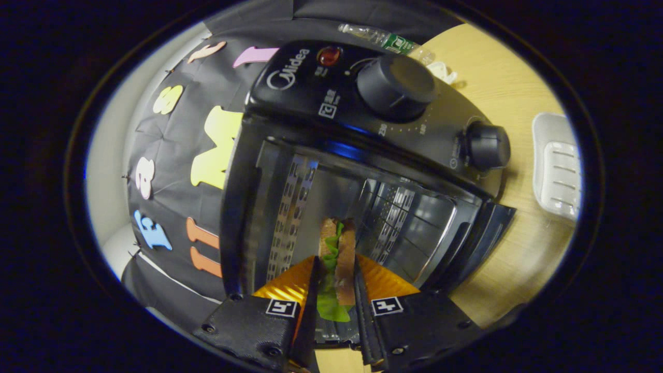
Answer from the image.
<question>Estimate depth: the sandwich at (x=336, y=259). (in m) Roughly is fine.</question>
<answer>Around 0.11 m.</answer>
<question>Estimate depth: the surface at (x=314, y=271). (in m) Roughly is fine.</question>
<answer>Around 0.10 m.</answer>
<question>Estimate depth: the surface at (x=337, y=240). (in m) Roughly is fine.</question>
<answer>Around 0.12 m.</answer>
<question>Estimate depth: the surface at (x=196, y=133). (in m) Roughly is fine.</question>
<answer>Around 0.47 m.</answer>
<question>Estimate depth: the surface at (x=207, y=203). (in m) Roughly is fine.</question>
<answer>Around 0.50 m.</answer>
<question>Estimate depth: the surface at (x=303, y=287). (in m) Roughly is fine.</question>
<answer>Around 0.08 m.</answer>
